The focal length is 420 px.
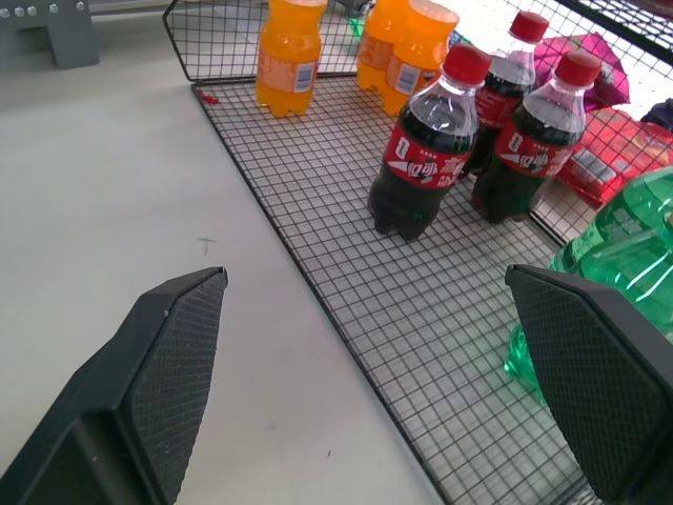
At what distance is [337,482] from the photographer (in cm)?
22.9

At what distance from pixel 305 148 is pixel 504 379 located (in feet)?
0.90

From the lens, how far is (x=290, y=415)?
0.810ft

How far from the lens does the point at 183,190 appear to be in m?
0.34

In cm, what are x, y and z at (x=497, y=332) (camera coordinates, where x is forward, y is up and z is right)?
(32.0, -6.2, 12.7)

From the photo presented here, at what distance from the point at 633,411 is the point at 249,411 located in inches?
8.49

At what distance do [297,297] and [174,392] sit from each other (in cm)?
23.2

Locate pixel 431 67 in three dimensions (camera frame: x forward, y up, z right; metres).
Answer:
(0.443, 0.198, 0.105)

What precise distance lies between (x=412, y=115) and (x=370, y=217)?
10.9 cm

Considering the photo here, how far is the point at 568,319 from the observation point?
0.252 ft

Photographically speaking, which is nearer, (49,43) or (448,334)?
(448,334)

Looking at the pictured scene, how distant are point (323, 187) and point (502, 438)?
0.25 m

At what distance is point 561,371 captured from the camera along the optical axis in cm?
7.9

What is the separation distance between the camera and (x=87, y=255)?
0.931 ft

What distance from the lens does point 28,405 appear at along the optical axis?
218mm

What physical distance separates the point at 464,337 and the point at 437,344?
2.4cm

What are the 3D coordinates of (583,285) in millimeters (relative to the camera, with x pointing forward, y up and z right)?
(77, -6, 47)

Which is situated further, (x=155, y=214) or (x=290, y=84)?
(x=290, y=84)

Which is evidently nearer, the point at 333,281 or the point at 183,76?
the point at 333,281

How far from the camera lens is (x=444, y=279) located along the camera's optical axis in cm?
34.5

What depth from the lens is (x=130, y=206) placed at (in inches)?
12.59
